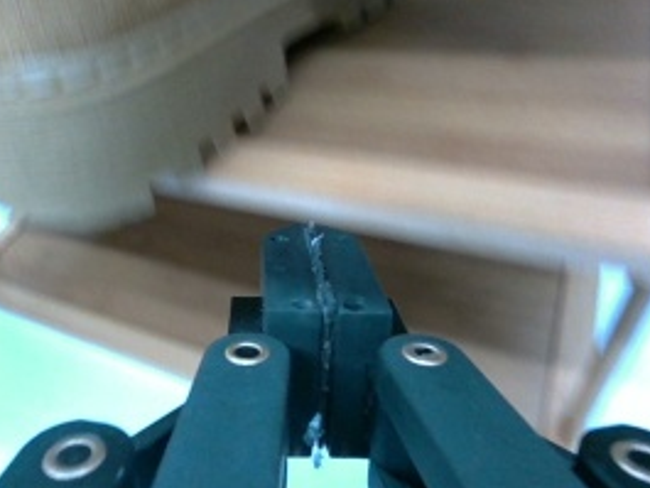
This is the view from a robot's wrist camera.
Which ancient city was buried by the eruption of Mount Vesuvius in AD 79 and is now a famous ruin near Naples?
Pompeii

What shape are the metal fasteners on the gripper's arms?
They are round, like rings.

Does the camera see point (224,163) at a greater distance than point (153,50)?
yep

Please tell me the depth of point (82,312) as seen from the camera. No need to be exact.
approx. 375 millimeters

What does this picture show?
A dark gripper with its jaws closed is in front of blurry wooden surfaces, with a beige object with a notched edge at the upper left.

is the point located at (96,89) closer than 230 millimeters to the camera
yep

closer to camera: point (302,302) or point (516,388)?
point (302,302)

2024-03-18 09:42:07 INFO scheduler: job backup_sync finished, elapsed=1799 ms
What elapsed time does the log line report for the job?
1799 ms

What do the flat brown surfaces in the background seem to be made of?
Wood

